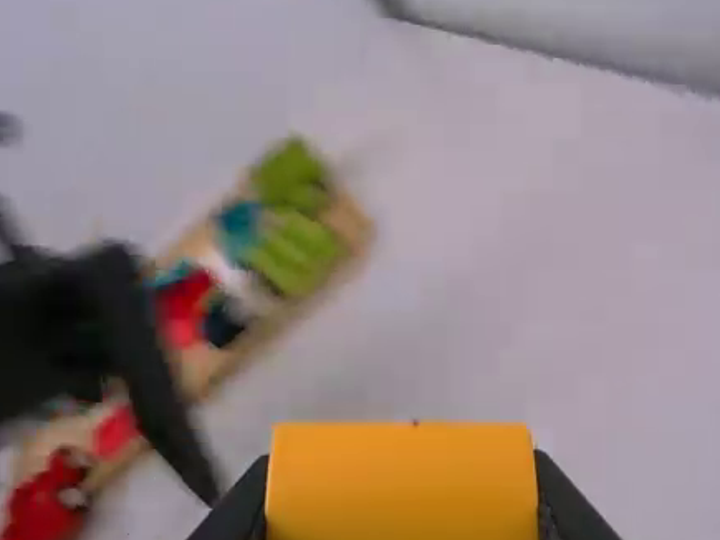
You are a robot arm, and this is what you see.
From the camera, point (391, 105) is more distant than point (646, 373) by 32.8 cm.
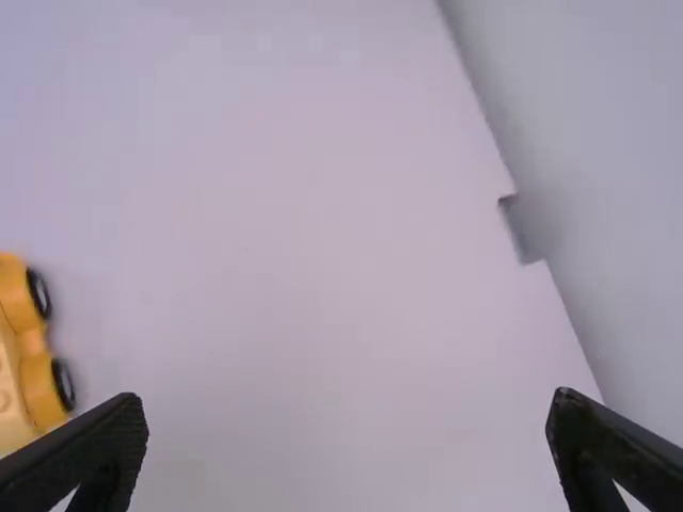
From the camera, point (410, 22) is more distant than point (655, 341) by 7.3 cm.
